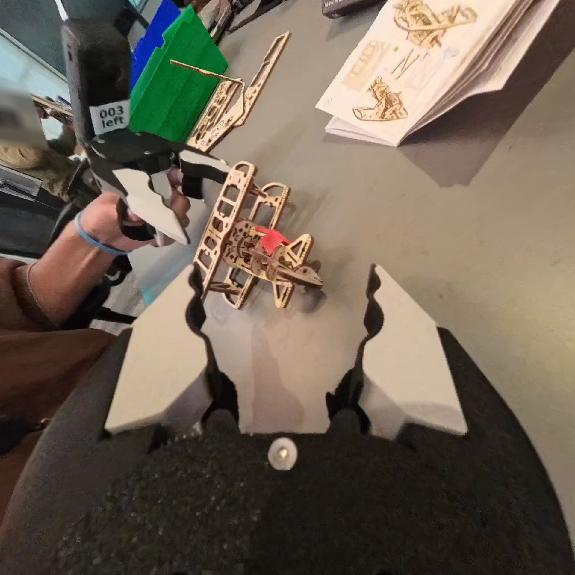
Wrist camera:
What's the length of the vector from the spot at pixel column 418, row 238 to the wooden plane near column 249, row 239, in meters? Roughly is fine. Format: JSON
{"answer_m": 0.13}
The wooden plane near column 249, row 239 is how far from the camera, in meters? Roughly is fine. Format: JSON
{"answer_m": 0.20}
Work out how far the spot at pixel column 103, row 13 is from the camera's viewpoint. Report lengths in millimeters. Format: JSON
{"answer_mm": 2499}
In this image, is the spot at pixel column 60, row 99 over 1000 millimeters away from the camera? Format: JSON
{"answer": true}
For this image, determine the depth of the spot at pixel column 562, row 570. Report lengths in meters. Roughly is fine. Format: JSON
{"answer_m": 0.04}
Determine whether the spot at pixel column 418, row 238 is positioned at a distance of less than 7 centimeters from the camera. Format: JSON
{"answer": false}
